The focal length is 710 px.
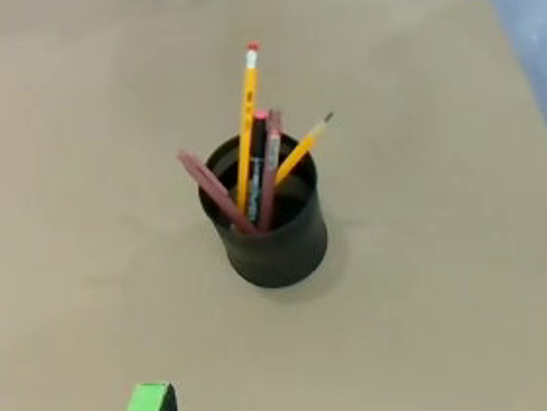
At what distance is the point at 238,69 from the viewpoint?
0.66 metres

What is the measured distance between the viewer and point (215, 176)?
47.7cm

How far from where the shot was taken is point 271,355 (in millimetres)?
526

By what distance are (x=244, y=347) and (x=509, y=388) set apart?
201mm

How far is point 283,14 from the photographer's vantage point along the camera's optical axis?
68.1 centimetres

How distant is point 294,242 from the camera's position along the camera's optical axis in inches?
19.63

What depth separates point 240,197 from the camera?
489mm

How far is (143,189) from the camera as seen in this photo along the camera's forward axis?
2.006ft

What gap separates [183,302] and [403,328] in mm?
173

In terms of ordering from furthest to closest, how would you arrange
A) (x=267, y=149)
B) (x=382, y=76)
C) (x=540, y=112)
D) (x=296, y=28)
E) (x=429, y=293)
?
1. (x=296, y=28)
2. (x=382, y=76)
3. (x=540, y=112)
4. (x=429, y=293)
5. (x=267, y=149)

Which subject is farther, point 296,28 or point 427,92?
point 296,28

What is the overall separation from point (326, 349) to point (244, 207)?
0.413 feet

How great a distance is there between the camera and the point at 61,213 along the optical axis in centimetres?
61.2

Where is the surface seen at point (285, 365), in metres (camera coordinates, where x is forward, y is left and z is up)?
(0.522, -0.007, -0.119)

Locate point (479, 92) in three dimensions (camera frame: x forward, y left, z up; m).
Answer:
(0.607, -0.183, 0.101)

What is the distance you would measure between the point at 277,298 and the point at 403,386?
11.9cm

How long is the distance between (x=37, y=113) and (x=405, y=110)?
354mm

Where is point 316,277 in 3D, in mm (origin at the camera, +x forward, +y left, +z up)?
(550, -33, -56)

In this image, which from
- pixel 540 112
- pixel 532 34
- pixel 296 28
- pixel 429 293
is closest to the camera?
pixel 429 293

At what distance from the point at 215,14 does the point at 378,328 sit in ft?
1.18

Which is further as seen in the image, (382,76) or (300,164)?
(382,76)

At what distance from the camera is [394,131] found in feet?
1.97

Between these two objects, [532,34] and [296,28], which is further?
[532,34]
